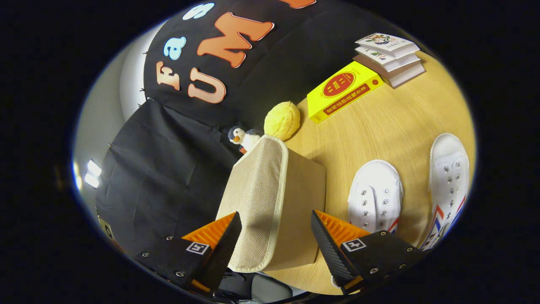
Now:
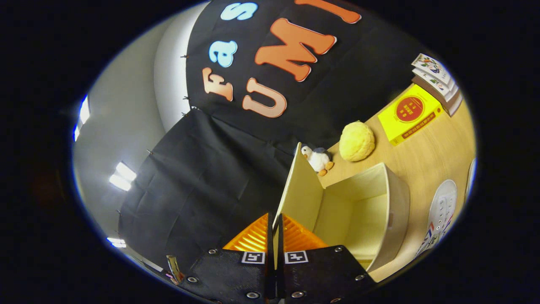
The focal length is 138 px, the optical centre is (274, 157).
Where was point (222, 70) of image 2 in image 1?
[171, 62]
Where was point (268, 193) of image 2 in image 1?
[213, 178]
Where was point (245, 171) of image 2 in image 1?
[191, 157]
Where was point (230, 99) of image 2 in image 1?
[177, 89]
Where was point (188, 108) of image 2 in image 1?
[144, 99]
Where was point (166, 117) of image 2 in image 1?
[127, 108]
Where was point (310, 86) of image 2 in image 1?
[247, 71]
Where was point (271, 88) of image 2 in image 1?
[211, 76]
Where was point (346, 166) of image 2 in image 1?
hidden
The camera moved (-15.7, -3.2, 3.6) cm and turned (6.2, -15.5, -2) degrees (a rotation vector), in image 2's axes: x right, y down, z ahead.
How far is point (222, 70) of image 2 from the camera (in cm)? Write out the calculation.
Match in image 1: (171, 62)
Lens distortion: too large to triangulate
Estimated depth ≈ 70.7 cm
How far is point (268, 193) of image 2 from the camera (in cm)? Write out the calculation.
Match in image 1: (213, 178)
Lens distortion: too large to triangulate
Estimated depth ≈ 107.5 cm
